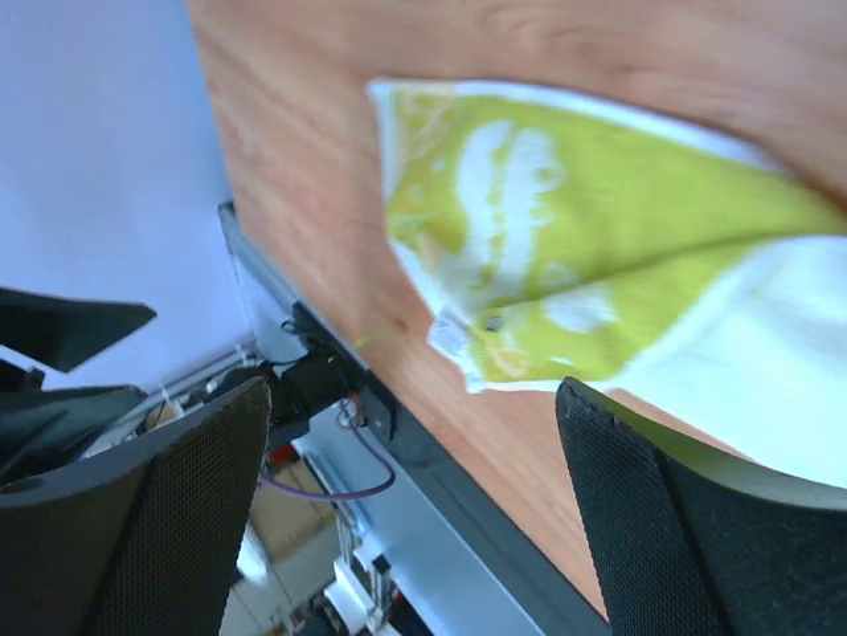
Can you tell me the distance from the gripper's fingers to the cloth at (598, 241), in centimetres? Tell me briefly.
=> 13.3 cm, roughly.
